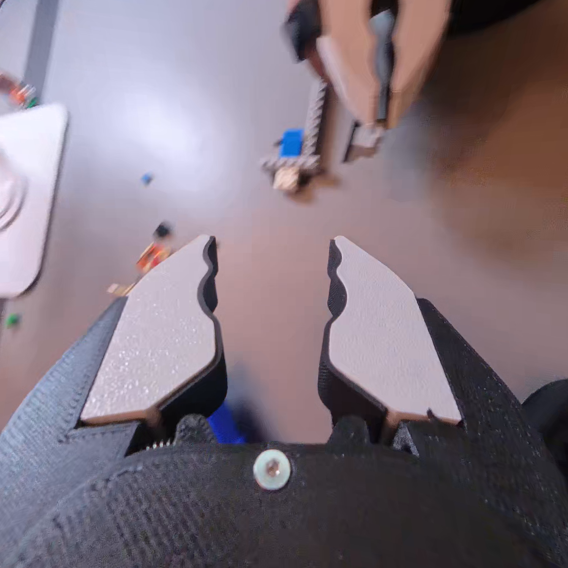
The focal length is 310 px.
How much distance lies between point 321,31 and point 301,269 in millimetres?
154

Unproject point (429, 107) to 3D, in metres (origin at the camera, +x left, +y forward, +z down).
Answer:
(-0.112, 0.230, -0.139)

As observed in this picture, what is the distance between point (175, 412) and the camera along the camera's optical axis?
0.220ft

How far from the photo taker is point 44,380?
2.66 inches

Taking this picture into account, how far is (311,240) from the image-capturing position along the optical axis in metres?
0.25

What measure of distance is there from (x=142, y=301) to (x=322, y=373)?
5.5cm

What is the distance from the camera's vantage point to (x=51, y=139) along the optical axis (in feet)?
1.11

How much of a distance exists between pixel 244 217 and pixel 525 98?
0.738ft

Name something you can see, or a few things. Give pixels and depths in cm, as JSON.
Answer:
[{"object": "grey table", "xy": [154, 73], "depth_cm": 31.2}, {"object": "white tray", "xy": [0, 203], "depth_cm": 34.0}]

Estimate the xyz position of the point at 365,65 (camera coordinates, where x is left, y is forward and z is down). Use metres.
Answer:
(-0.043, 0.154, -0.117)

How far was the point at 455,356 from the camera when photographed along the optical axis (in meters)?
0.08

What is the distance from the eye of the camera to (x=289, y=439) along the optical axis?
0.24m

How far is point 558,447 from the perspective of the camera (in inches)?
7.03

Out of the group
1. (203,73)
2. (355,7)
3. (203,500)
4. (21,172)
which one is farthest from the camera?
(21,172)

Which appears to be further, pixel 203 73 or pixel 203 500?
pixel 203 73

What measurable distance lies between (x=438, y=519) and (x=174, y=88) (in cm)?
37.6

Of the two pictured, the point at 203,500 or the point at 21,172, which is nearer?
the point at 203,500

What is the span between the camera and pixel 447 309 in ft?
0.71
